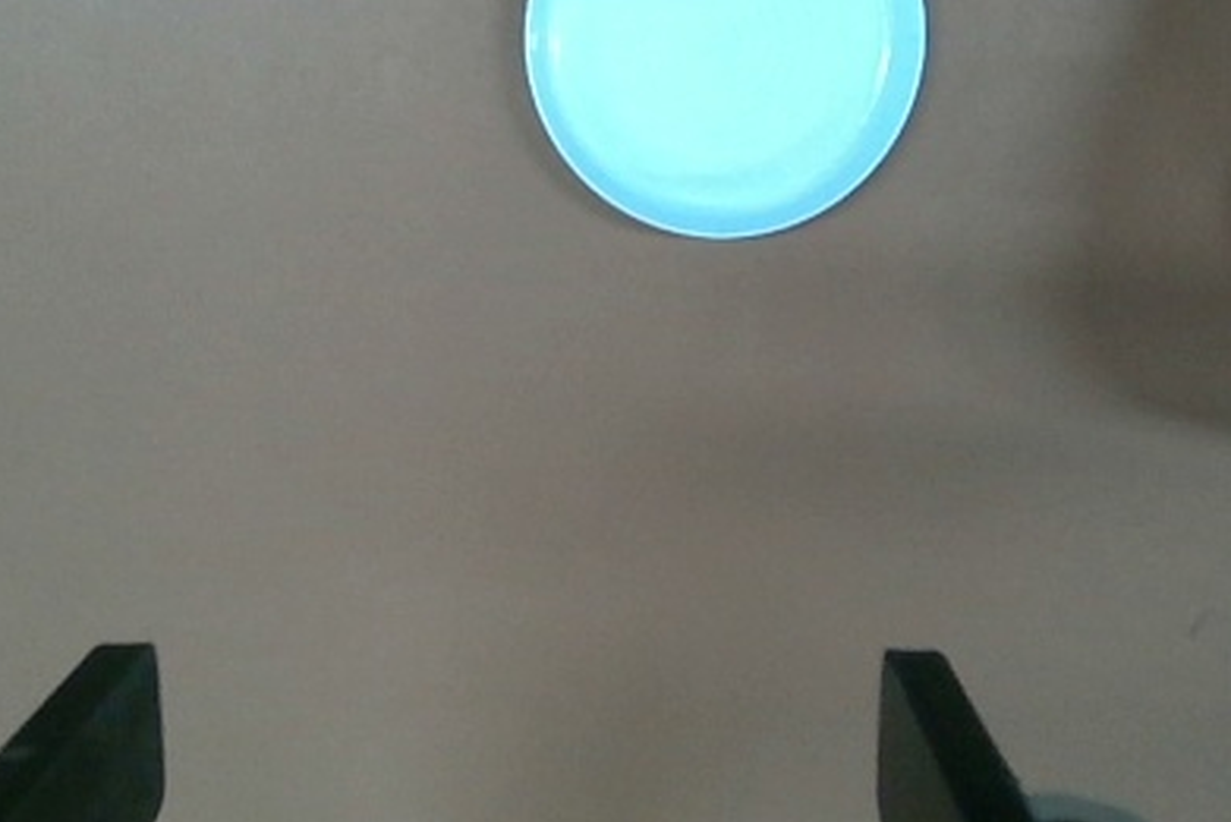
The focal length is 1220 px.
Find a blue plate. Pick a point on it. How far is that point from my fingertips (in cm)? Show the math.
Where the fingertips would meet: pixel (518, 717), depth ≈ 16.4 cm
Blue plate: pixel (728, 20), depth ≈ 57.7 cm
Forward = object depth - fingertip depth = 57.7 - 16.4 = 41.3 cm
Right of the fingertips ≈ 7.3 cm
Down from the fingertips ≈ -17.3 cm
Straight-line distance = √(forward² + right² + down²) = √(41.3² + 7.3² + (-17.3)²) = 45.4 cm
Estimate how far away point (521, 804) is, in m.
0.64
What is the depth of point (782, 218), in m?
0.58
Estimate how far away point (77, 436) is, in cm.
61.0
